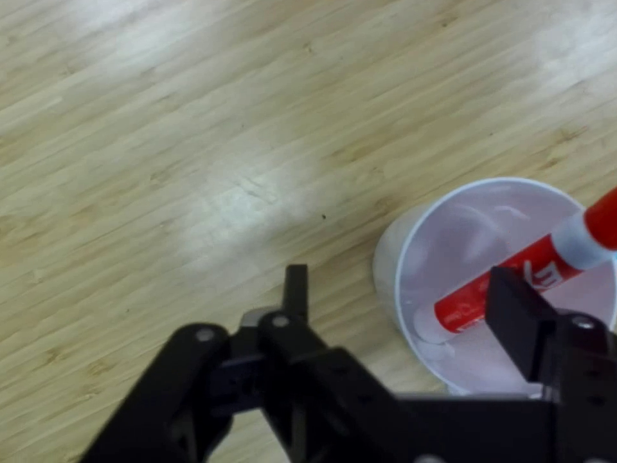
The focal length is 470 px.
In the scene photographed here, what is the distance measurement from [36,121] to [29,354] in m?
0.12

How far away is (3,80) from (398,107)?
19.7cm

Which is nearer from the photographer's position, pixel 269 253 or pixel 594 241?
pixel 594 241

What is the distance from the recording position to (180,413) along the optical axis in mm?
89

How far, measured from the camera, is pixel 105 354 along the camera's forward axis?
9.47 inches

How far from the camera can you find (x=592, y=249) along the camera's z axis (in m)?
0.14

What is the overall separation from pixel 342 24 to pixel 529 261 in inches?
5.91

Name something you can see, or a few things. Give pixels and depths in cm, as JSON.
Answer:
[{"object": "marker", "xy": [570, 244], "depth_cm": 14.1}]

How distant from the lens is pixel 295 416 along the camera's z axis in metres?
0.10

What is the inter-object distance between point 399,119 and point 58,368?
0.21 meters

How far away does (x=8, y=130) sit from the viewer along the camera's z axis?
0.781 ft

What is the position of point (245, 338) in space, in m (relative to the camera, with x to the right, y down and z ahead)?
(-0.016, 0.028, 0.123)

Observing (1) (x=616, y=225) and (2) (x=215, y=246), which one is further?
(2) (x=215, y=246)

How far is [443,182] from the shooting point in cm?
23.9

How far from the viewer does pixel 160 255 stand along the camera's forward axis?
9.43 inches

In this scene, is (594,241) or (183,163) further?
(183,163)

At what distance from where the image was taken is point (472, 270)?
0.785 ft

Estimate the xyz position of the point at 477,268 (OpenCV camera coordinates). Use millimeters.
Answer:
(86, 19, 239)
